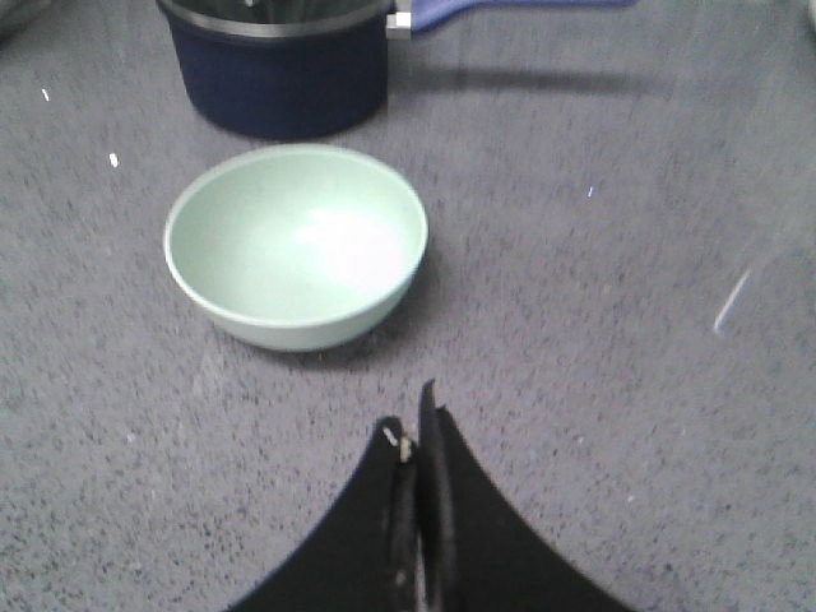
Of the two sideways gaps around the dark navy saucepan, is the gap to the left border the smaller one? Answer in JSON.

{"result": "yes"}

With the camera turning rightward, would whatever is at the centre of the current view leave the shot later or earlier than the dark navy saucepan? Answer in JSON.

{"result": "later"}

